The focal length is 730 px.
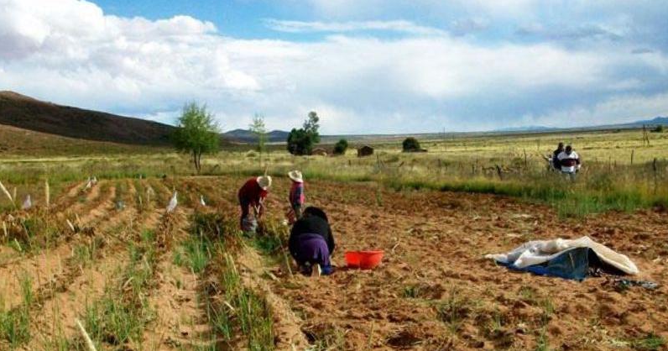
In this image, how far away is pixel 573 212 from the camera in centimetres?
1510

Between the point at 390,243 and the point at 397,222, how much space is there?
10.2ft

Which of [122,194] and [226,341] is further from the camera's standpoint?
[122,194]

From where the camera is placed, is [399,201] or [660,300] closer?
[660,300]

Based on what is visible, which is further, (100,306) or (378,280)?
(378,280)

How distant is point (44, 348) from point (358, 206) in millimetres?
13836

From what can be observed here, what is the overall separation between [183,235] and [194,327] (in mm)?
6513

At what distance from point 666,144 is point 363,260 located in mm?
51448

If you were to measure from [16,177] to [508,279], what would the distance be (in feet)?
87.5

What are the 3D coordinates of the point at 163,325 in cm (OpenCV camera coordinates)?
(-153, 134, 650)

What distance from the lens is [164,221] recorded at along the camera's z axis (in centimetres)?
1329

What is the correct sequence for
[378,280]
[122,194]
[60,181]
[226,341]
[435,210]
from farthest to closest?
[60,181]
[122,194]
[435,210]
[378,280]
[226,341]

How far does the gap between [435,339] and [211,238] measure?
690 cm

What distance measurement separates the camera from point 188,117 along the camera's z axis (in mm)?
47000

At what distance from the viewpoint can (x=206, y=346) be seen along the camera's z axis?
6.21 metres

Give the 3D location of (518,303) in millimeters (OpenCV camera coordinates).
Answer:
(1809, 1257, 7145)

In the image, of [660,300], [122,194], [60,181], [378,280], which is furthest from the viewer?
[60,181]

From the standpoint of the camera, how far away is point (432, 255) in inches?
422

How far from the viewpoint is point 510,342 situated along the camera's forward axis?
19.6ft

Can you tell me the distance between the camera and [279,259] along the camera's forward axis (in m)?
10.8

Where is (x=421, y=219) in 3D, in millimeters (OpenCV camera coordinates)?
(1891, 950, 15687)

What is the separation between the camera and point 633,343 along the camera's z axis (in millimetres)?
5961

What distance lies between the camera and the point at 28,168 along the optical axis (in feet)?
127
